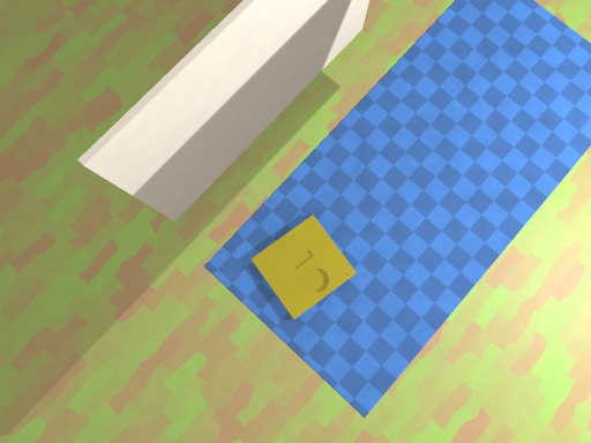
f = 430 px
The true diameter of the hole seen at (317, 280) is 55 millimetres.
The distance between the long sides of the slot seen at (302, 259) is 20 millimetres.
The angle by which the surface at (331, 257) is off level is 0°.
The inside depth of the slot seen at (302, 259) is 3 millimetres.
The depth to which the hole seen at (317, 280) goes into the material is 6 millimetres.
